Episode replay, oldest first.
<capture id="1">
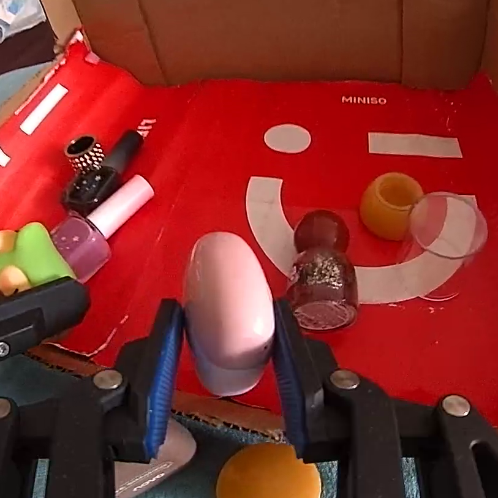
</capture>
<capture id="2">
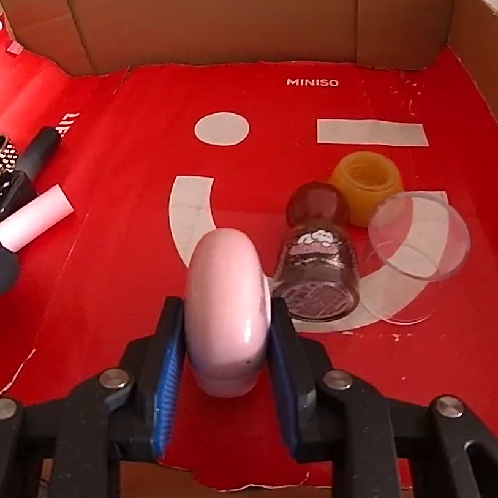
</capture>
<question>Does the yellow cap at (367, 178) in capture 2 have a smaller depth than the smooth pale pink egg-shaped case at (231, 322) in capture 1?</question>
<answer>no</answer>
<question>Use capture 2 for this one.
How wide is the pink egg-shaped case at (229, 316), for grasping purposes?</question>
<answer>2.5 cm</answer>
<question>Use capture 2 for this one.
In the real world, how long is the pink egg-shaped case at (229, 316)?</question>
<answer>5.3 cm</answer>
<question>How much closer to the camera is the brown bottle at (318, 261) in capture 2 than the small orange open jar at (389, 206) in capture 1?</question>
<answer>5.2 cm</answer>
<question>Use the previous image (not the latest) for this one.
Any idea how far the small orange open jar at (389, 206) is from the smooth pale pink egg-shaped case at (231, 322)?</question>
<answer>11.4 cm</answer>
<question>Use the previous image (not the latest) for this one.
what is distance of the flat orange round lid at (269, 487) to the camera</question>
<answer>10.6 cm</answer>
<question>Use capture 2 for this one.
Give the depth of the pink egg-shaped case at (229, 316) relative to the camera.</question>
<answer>9.7 cm</answer>
